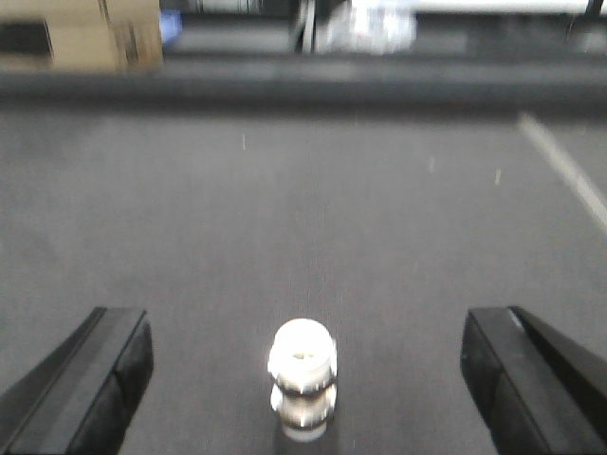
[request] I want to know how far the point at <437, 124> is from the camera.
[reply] Estimated at 84.8 centimeters.
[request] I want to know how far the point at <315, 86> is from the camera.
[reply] Estimated at 86.7 centimeters.
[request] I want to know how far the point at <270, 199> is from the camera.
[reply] Estimated at 65.7 centimeters.
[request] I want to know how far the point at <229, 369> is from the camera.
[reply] Estimated at 43.5 centimeters.
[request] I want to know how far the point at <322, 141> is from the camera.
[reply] Estimated at 79.7 centimeters.
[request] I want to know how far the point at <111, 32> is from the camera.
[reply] Estimated at 84.4 centimeters.
